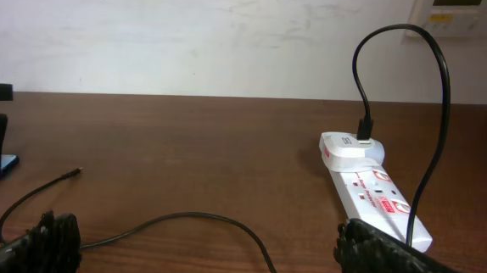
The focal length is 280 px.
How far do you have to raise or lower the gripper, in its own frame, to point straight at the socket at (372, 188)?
0.128 m down

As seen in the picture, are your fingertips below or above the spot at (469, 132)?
Below

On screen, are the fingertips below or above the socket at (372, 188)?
Below

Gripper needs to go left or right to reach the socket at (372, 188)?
Right

